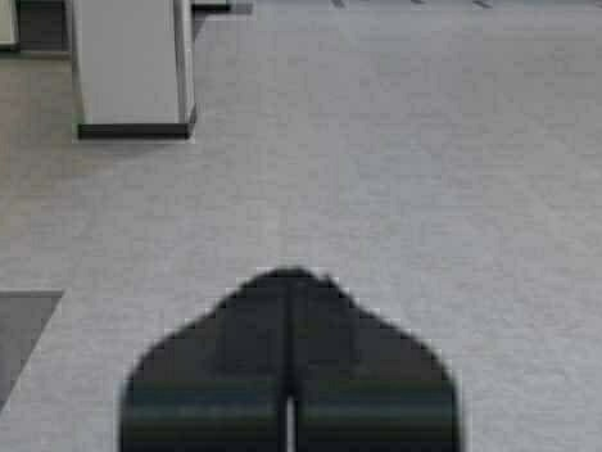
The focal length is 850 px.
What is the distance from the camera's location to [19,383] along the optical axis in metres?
2.145

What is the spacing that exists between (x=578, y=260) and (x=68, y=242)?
177.0 centimetres

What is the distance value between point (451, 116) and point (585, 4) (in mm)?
5421

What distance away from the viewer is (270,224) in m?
3.166

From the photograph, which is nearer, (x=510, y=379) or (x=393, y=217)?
(x=510, y=379)

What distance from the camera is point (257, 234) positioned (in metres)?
3.073

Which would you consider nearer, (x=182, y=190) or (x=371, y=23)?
(x=182, y=190)

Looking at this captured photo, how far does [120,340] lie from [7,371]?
1.018ft

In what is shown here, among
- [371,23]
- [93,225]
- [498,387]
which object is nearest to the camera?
[498,387]

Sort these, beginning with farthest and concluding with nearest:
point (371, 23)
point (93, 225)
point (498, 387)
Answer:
point (371, 23) → point (93, 225) → point (498, 387)

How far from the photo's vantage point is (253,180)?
3634 millimetres

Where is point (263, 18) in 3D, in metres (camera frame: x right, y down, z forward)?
(-0.342, -1.926, 7.945)

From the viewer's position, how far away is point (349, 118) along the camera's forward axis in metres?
4.600

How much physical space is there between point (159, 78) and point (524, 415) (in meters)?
2.697

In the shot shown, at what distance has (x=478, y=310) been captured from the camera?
252.1 centimetres

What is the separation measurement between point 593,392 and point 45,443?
1.332 metres

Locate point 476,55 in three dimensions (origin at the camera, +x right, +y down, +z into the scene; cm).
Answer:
(131.1, -126.8, 636.1)

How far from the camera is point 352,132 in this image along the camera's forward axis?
435.6 centimetres

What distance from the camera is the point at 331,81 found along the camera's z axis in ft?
17.982

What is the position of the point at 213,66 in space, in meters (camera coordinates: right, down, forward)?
(-0.596, -1.099, 5.866)

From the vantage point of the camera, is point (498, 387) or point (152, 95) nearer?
point (498, 387)

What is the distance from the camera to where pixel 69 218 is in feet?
10.556

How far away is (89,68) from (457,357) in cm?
258.4
